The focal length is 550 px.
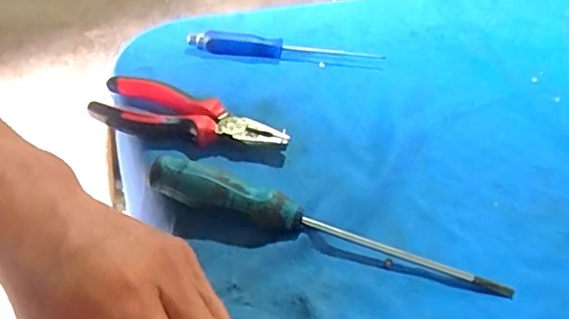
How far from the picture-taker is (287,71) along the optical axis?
0.531 meters

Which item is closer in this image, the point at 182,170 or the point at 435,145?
the point at 182,170

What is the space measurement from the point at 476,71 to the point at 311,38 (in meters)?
0.170

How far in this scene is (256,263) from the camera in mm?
359

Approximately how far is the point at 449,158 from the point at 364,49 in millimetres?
157

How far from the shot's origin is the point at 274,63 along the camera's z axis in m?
0.536

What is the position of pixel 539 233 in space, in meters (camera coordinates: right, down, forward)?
(0.188, 0.055, 0.417)

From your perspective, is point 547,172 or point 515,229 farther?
point 547,172

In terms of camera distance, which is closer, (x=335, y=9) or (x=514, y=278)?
(x=514, y=278)

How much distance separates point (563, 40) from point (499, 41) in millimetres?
82

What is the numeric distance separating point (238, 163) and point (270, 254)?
0.089 m

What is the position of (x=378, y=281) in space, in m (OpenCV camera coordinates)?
(0.062, 0.080, 0.367)

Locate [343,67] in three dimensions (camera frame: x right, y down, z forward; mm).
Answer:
(57, -90, 545)

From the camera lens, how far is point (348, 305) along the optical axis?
34.7 centimetres

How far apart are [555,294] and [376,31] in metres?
0.347

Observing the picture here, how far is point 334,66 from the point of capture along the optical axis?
54.3 cm

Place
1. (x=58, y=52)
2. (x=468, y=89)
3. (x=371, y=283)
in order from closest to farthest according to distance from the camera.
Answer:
1. (x=371, y=283)
2. (x=468, y=89)
3. (x=58, y=52)

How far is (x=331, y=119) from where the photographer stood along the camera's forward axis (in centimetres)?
48.4

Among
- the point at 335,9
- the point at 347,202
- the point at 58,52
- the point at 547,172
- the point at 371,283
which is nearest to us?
the point at 371,283

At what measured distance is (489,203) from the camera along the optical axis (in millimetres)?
429

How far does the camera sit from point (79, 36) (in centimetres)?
164.5

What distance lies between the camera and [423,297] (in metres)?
0.365

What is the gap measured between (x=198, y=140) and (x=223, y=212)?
7.8cm
